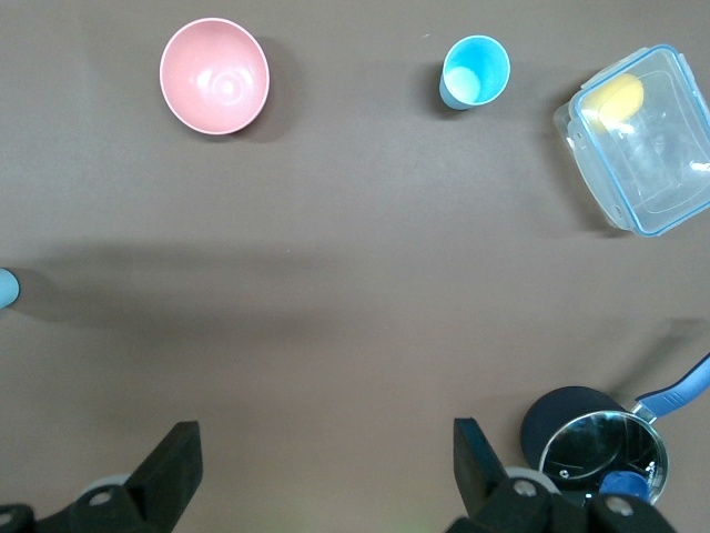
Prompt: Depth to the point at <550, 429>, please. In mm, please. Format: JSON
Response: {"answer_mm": 575}

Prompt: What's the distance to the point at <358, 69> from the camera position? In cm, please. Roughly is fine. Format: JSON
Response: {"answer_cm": 57}

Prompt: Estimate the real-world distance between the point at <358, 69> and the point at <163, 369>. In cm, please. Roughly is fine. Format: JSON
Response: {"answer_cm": 51}

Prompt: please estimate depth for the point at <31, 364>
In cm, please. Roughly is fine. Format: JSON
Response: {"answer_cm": 64}

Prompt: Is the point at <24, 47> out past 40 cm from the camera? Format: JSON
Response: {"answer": true}

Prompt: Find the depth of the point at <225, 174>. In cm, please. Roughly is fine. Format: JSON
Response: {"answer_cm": 59}

